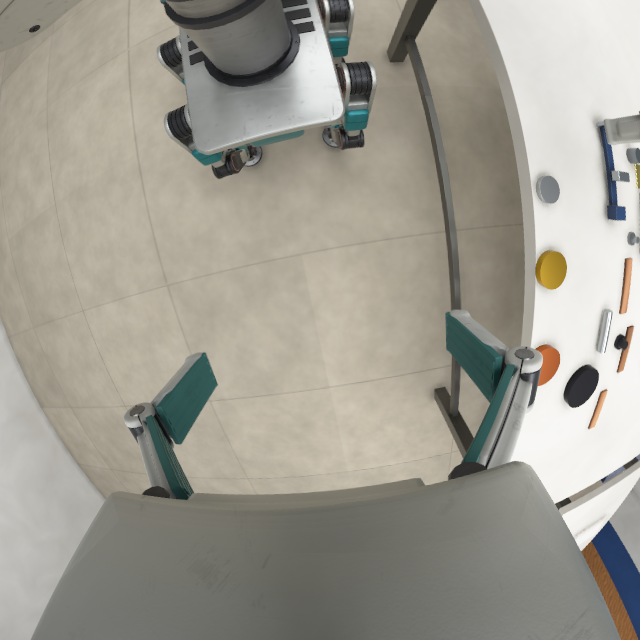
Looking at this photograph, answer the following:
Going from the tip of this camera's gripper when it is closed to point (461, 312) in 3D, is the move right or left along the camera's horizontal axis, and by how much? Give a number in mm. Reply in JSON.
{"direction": "right", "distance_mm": 75}

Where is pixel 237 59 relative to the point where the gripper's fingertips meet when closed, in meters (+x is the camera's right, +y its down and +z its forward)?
(-0.140, -0.452, 0.175)

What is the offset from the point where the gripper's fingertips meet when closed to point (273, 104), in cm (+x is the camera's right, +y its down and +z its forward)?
(-9.0, -42.3, 28.0)

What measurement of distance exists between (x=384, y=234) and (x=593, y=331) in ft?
2.62

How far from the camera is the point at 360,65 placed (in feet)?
1.51

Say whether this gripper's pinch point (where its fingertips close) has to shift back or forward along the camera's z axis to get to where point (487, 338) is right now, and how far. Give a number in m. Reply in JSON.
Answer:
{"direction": "back", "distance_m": 0.051}

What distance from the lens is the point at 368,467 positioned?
1501mm

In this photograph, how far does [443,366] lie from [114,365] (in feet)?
5.49

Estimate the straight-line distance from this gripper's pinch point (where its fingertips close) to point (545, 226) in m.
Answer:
0.43

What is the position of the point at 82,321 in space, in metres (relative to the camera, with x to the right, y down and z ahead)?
(-1.277, 0.008, 1.240)

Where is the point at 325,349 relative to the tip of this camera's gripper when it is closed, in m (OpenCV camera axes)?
(0.020, 0.106, 1.072)

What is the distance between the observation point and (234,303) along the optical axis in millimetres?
1183

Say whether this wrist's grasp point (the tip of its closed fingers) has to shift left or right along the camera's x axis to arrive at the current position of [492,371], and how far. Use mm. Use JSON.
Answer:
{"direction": "right", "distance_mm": 70}

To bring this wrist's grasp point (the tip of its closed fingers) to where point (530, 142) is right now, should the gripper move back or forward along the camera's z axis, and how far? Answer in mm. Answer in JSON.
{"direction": "forward", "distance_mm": 143}

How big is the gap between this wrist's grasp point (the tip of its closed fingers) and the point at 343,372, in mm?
1134

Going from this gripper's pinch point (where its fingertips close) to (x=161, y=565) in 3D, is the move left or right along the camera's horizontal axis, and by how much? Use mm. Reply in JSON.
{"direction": "left", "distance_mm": 31}

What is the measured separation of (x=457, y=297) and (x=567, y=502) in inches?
38.97

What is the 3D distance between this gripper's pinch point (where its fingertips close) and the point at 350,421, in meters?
1.31

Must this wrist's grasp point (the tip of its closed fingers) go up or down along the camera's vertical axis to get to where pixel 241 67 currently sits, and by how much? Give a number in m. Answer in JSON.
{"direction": "up", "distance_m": 0.464}

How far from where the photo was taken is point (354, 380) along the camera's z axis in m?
1.29
